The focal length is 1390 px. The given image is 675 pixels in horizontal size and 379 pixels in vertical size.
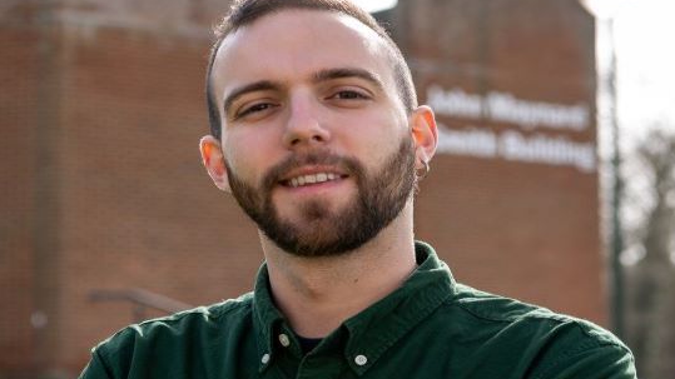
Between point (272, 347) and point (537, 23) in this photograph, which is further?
point (537, 23)

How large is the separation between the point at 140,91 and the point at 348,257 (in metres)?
18.3

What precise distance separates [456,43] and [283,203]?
21679 millimetres

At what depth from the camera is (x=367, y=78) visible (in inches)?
101

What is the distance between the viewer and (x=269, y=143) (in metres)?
2.51

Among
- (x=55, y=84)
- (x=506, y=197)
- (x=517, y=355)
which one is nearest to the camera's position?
(x=517, y=355)

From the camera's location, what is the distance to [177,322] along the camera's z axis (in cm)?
266

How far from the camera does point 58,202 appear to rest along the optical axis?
779 inches

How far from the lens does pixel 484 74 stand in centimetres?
2418

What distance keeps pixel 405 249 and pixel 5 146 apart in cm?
1794

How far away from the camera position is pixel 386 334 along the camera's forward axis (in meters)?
2.42

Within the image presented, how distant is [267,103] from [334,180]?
0.21m

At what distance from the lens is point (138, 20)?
66.9 feet

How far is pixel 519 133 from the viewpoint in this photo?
2452cm

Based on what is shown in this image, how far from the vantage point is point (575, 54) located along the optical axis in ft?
83.2

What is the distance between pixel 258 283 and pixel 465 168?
21.3 m

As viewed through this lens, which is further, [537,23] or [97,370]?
[537,23]

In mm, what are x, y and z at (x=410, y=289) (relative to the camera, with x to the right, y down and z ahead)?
(129, 178, 2474)

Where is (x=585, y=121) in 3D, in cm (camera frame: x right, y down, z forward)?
(453, -124, 2536)

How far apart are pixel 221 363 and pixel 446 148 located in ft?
69.5

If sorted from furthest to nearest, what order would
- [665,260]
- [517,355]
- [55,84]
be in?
[665,260], [55,84], [517,355]

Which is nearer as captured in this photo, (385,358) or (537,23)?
(385,358)

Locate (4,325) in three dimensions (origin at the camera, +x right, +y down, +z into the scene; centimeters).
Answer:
(-467, 192, 1973)
